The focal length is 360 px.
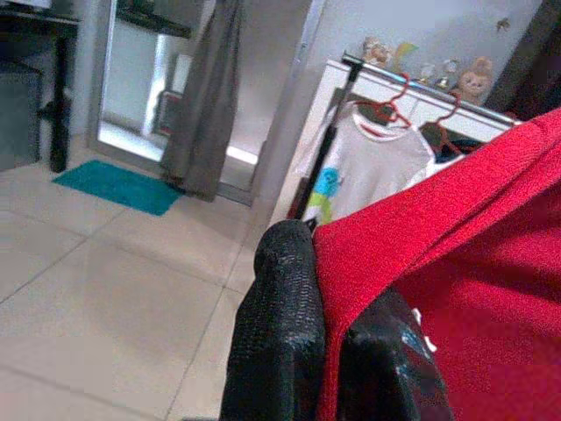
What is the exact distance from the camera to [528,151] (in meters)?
0.075

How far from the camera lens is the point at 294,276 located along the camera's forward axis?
0.066m

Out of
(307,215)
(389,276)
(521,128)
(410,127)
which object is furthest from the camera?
(307,215)

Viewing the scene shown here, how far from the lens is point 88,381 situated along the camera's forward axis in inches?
32.88

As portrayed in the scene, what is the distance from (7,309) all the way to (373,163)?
0.997 meters

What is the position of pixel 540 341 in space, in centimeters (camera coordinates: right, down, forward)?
(7.3, 3.7, 10.1)

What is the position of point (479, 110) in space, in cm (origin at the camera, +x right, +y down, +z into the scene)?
(47.1, -24.1, 86.4)

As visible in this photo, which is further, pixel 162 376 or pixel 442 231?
pixel 162 376

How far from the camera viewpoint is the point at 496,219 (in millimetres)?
70

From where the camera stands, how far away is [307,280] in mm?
66

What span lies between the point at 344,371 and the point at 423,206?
1.41 inches

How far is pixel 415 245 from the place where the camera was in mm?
66

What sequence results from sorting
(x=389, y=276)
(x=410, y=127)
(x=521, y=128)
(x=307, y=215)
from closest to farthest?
(x=389, y=276), (x=521, y=128), (x=410, y=127), (x=307, y=215)

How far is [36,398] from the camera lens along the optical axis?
77.6 cm

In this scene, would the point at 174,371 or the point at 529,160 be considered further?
the point at 174,371

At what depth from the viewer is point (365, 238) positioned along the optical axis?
7.3 centimetres

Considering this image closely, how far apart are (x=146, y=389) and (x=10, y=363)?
12.16 inches

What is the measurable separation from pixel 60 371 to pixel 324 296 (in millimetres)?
1000

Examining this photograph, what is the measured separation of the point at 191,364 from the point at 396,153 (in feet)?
2.484

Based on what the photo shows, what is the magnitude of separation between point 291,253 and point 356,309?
18 millimetres

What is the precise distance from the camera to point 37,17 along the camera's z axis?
116.3cm

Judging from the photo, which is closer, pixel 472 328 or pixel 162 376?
pixel 472 328

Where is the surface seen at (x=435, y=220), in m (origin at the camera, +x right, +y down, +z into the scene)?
(0.029, 0.002, 0.069)
